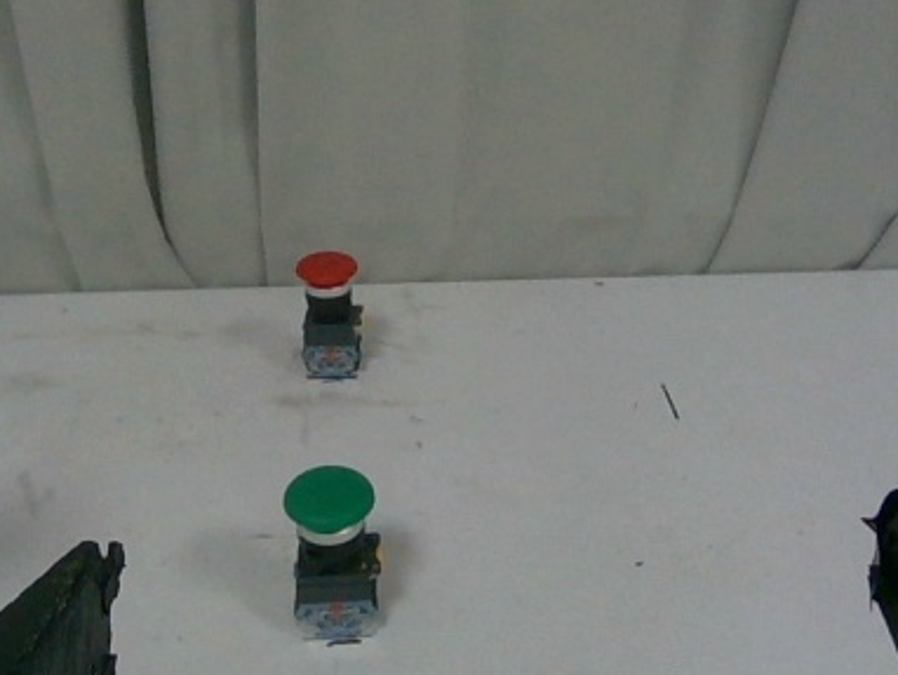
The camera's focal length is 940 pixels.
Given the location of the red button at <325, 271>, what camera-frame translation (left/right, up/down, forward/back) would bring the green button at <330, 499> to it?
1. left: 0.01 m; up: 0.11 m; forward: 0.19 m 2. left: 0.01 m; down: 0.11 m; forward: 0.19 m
1
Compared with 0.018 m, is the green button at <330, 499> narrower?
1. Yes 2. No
2
